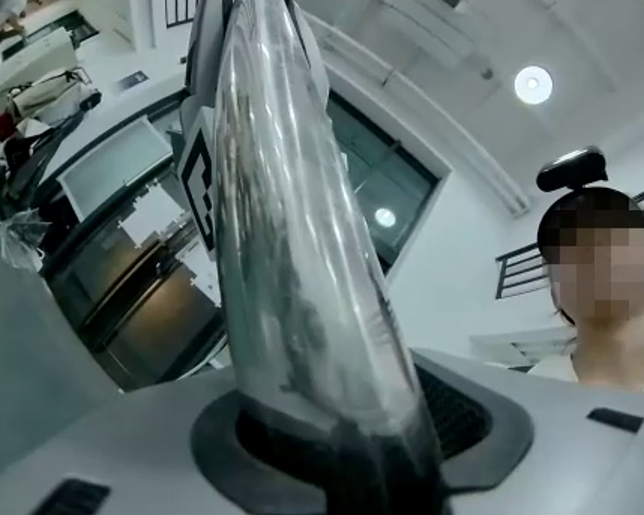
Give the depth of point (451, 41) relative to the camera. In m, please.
2.22 m
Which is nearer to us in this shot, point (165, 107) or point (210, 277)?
point (210, 277)
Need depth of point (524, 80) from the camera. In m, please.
1.83 m
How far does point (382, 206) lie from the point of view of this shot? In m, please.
3.04 m
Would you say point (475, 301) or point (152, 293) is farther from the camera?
point (475, 301)
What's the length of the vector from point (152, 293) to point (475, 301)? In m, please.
3.43 m
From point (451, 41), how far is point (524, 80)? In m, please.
1.28 m
